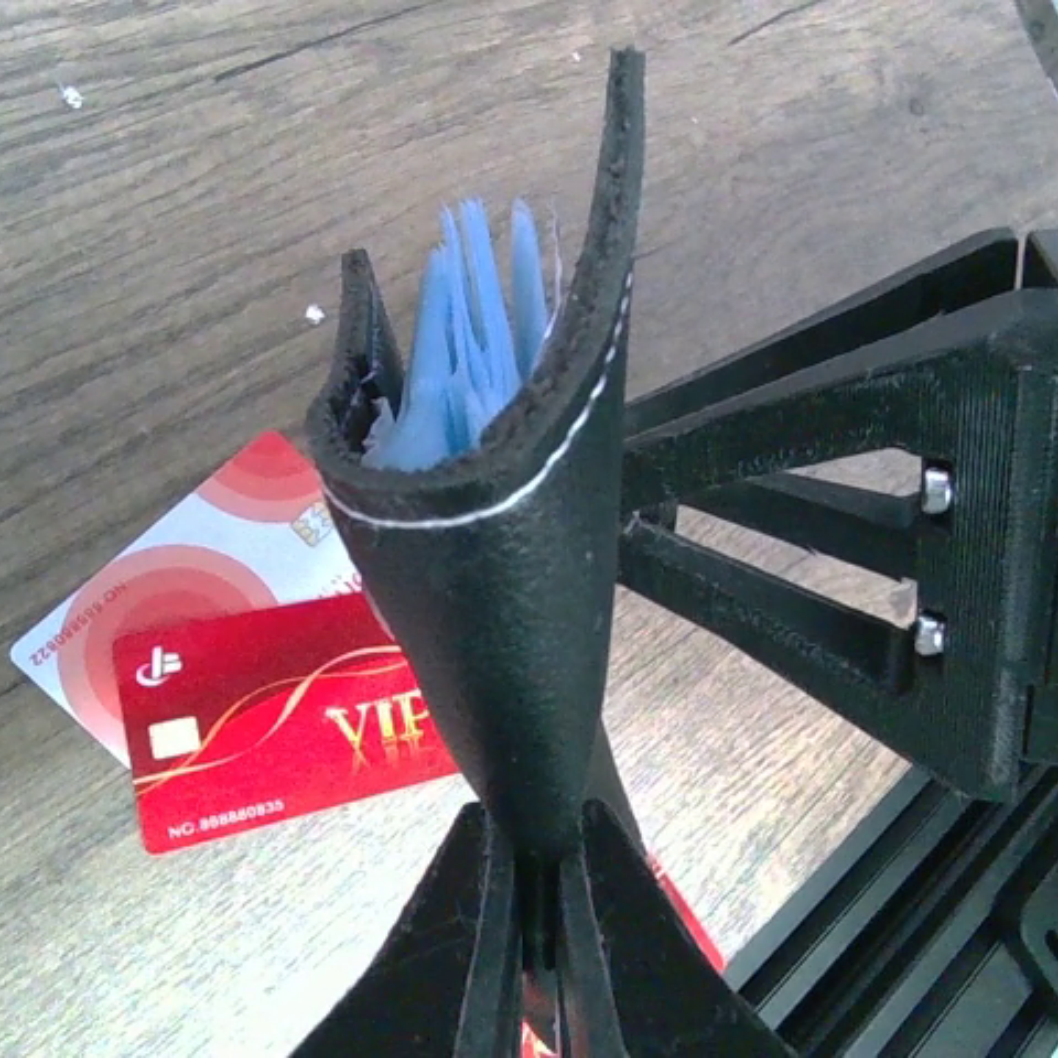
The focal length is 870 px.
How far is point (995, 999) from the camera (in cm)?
28.2
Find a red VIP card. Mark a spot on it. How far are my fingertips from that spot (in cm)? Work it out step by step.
Where the fingertips would meet: pixel (539, 851), depth ≈ 9.5 cm
Red VIP card: pixel (276, 715), depth ≈ 22.1 cm
Ahead = object depth − fingertip depth = 22.1 − 9.5 = 12.6 cm
Right of the fingertips ≈ -6.6 cm
Down from the fingertips ≈ 1.1 cm
Distance = √(ahead² + right² + down²) = √(12.6² + (-6.6)² + 1.1²) = 14.3 cm
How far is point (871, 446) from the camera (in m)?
0.110
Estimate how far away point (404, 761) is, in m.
0.230
